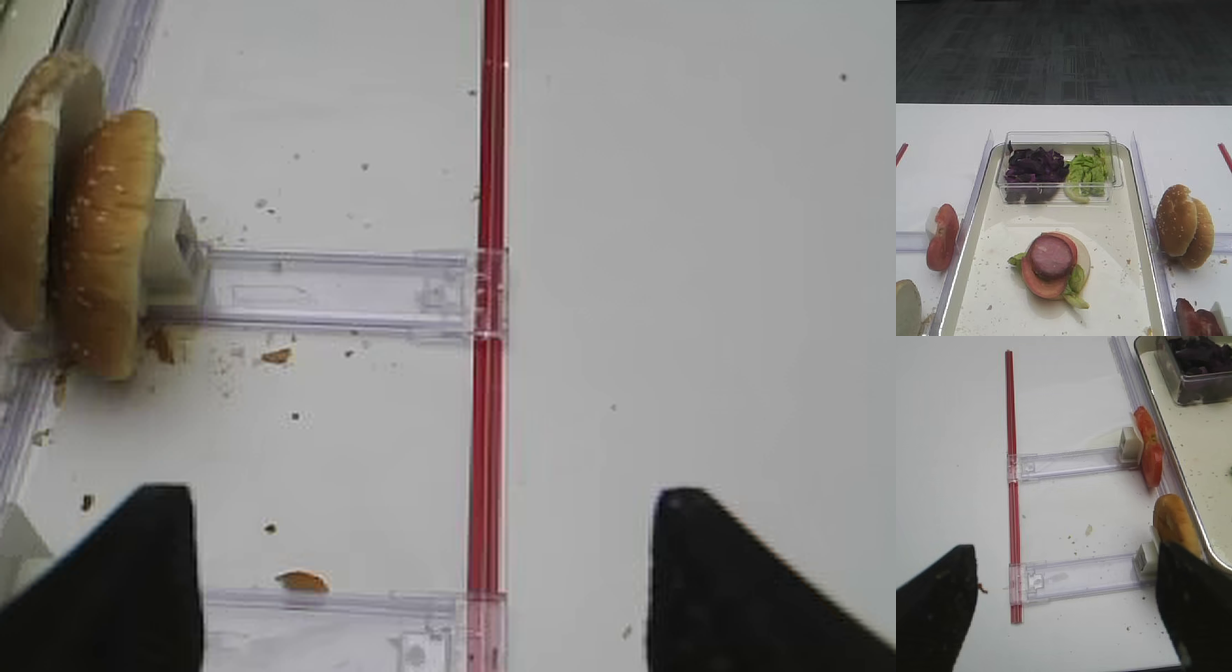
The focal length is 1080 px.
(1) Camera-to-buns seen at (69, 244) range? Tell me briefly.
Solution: The buns seen at (69, 244) are at a depth of 33.2cm.
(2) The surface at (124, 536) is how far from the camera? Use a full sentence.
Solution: From the look of it, the surface at (124, 536) is 10.1cm from the camera.
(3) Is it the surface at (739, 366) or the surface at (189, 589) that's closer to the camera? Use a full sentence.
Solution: Looking at the surface at (739, 366) and the surface at (189, 589), what sits nearer the lens is the surface at (189, 589).
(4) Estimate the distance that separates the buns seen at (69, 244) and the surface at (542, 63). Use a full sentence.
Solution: In the real scene, the buns seen at (69, 244) and the surface at (542, 63) are separated by 23.8cm, point to point.
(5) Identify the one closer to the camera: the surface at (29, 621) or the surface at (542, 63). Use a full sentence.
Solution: Comparing the surface at (29, 621) and the surface at (542, 63), the smaller distance from the camera belongs to the surface at (29, 621).
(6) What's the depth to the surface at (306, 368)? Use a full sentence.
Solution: From the look of it, the surface at (306, 368) is 39.3cm from the camera.
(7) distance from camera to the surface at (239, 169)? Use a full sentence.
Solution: From where the picture was taken, the surface at (239, 169) is about 44.4cm away.
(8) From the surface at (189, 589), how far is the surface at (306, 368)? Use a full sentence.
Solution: Measured in 3D, the distance from the surface at (189, 589) to the surface at (306, 368) is 30.1cm.
